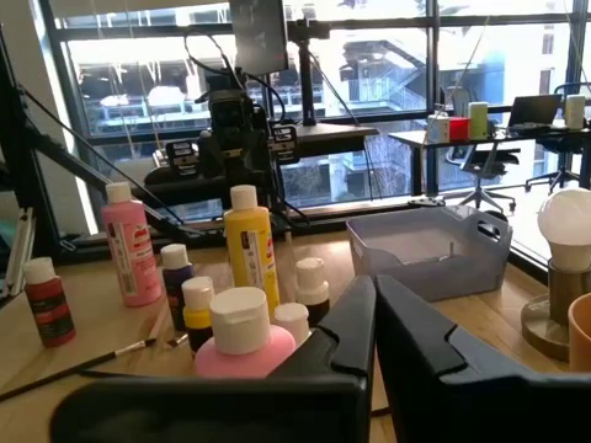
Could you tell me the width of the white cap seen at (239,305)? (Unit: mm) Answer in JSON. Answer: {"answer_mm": 26}
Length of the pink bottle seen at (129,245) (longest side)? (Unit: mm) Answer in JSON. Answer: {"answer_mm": 165}
